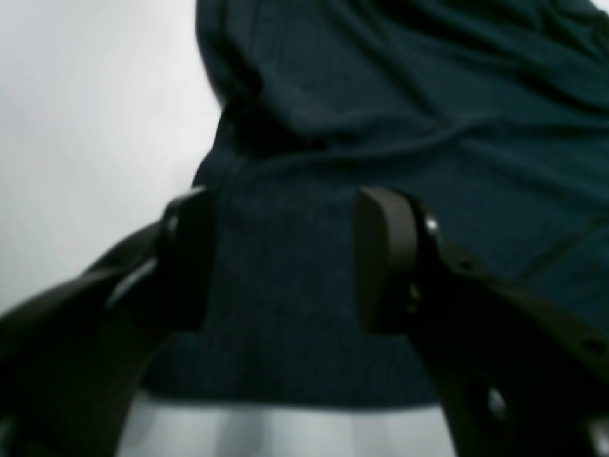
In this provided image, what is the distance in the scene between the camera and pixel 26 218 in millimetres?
147

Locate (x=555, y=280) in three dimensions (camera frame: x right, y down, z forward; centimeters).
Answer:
(18.3, 3.8, 25.9)

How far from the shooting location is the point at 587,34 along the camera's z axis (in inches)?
13.41

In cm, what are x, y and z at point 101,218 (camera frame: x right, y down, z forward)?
(-9.6, -0.5, 15.9)

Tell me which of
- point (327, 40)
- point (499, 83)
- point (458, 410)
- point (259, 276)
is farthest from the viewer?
point (499, 83)

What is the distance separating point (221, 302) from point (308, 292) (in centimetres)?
4.8

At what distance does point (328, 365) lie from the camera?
188 mm

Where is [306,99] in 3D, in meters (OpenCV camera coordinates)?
(0.001, -0.082, 0.219)

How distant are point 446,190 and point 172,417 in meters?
0.219

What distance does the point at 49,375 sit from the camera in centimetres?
5.4

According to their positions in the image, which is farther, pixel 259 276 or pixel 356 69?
pixel 356 69

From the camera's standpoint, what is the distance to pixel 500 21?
30.5 cm

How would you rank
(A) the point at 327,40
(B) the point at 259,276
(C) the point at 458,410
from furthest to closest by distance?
(A) the point at 327,40
(B) the point at 259,276
(C) the point at 458,410

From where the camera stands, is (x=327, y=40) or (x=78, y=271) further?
(x=327, y=40)

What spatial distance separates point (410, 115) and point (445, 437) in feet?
0.687

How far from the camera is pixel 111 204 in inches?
6.39

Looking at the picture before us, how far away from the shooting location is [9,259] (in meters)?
0.141

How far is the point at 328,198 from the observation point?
8.25 inches

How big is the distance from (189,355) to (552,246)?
10.50 inches

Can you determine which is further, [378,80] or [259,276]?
[378,80]

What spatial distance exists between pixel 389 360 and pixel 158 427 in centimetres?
12.6

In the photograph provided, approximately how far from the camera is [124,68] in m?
0.179

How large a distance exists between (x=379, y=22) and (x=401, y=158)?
106 millimetres
